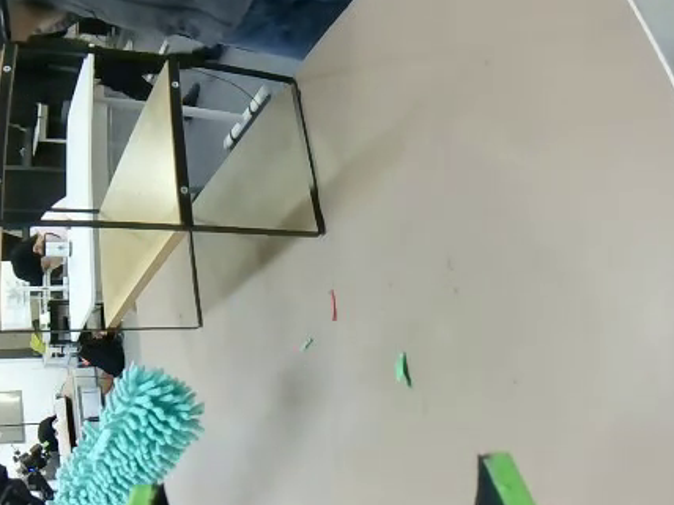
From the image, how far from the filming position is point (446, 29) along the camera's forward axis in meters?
0.458

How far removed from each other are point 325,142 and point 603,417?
40.0cm

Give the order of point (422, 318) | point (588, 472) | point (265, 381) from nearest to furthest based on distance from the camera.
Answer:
1. point (588, 472)
2. point (422, 318)
3. point (265, 381)

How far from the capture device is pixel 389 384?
52.0cm

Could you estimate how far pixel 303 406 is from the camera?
0.644 meters

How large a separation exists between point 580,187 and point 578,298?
0.236ft

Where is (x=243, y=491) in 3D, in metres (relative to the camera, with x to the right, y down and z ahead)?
(-0.134, 0.347, 0.777)

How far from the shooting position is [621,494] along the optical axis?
0.317 meters

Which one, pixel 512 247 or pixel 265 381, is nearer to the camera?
pixel 512 247

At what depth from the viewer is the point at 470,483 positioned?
0.423 metres

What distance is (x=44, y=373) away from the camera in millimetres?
4021

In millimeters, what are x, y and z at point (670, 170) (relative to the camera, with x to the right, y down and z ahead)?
(197, -53, 300)

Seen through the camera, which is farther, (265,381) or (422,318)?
(265,381)

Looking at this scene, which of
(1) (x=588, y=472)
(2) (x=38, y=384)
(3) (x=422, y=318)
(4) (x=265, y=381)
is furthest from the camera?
(2) (x=38, y=384)

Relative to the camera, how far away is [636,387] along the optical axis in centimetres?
31.8

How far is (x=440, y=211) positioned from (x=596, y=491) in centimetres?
24.8

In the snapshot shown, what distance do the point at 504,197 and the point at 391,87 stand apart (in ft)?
0.566

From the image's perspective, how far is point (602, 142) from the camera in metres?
0.341

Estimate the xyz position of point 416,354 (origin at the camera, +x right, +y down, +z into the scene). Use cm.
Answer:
(7.0, 8.8, 49.2)

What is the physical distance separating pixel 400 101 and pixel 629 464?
0.354 meters

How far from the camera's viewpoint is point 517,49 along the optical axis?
0.397m

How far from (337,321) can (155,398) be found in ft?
0.667

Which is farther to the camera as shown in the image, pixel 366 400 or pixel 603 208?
pixel 366 400
